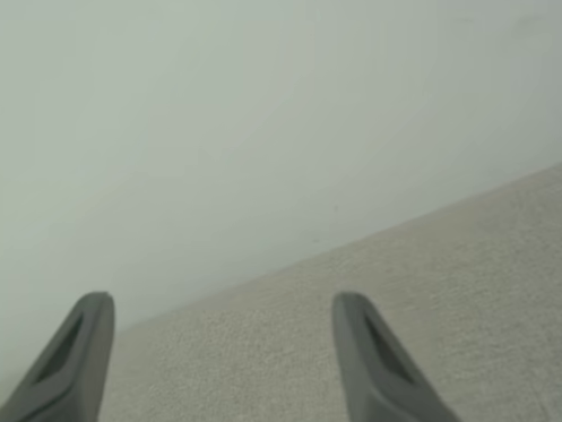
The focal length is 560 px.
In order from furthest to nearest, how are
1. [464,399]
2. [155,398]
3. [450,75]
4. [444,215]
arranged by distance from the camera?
[450,75], [444,215], [155,398], [464,399]

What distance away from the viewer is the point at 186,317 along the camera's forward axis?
0.493 meters

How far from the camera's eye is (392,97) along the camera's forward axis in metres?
0.586

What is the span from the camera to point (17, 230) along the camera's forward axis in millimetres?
678

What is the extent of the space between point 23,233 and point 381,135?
0.452 metres

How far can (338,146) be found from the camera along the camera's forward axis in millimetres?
610

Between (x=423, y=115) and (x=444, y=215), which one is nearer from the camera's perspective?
(x=444, y=215)

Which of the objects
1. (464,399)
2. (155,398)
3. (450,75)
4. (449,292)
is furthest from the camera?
(450,75)

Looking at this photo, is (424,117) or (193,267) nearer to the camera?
(424,117)

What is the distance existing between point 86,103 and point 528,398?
0.522 meters

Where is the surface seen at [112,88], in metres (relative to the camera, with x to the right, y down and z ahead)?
(-0.183, -0.132, 0.599)

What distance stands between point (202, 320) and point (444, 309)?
215mm

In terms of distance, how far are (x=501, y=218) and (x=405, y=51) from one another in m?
0.233

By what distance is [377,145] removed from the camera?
607 millimetres

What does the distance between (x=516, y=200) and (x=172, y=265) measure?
41.1 centimetres

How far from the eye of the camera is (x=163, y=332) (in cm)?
48.2

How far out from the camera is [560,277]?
1.042 feet

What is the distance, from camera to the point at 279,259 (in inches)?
26.34

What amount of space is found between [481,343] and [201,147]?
402mm

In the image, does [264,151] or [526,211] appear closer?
[526,211]

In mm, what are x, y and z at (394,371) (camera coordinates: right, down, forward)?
(18, 25, 86)

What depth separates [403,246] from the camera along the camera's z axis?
42.6 cm

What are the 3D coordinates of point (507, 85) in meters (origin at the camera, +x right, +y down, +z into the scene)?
(0.216, -0.119, 0.575)
